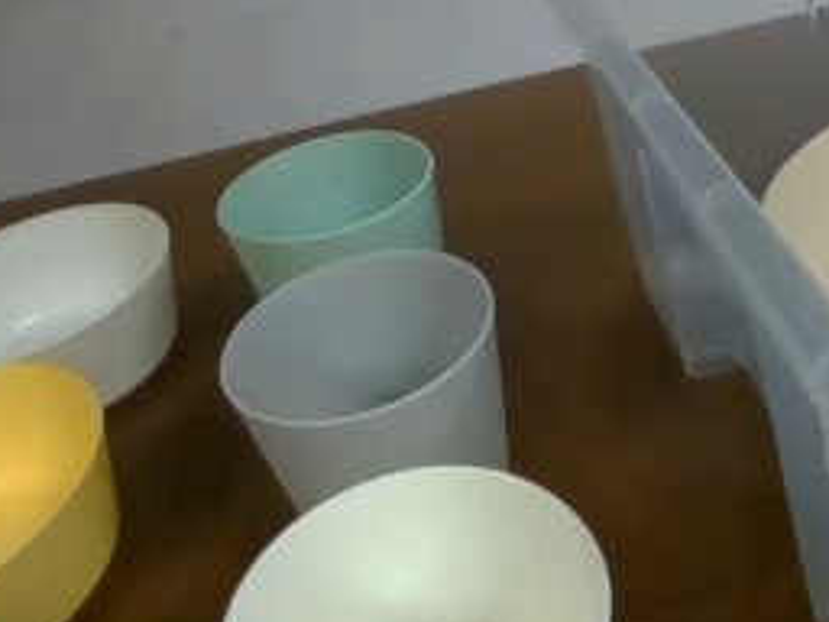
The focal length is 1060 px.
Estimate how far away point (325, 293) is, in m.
0.32
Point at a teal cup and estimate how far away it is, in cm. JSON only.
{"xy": [331, 199], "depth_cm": 39.9}
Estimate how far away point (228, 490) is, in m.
0.37
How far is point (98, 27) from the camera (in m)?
0.59
